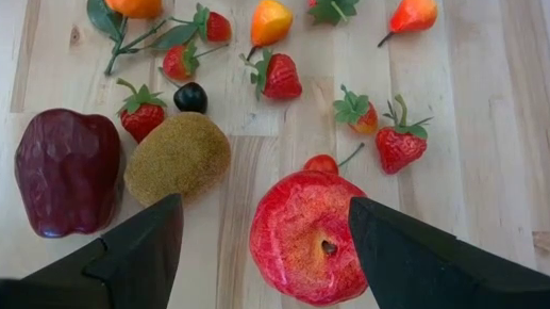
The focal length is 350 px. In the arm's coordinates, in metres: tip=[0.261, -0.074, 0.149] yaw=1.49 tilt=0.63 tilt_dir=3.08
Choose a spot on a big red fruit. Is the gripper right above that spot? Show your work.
Big red fruit: at (306, 237)
Going straight down, the gripper lands at: (257, 226)
Error right in the picture ≈ 0.026 m
Error up in the picture ≈ -0.006 m
Picture right, in the arm's axes = (cos(yaw), sin(yaw)) = (cos(1.49), sin(1.49)) = (0.081, 0.997)
Picture up, in the arm's axes = (-sin(yaw), cos(yaw)) = (-0.997, 0.081)
Move = error right * picture right + error up * picture up = 0.026 * (0.081, 0.997) + (-0.006) * (-0.997, 0.081) = (0.008, 0.025) m
Target = tip + move = (0.261, -0.074) + (0.008, 0.025) = (0.269, -0.049) m
Distance to move = sqrt(0.008^2 + 0.025^2) = 0.026 m
Lined up (within 0.02 m)? 0.026 >= 0.02, so no
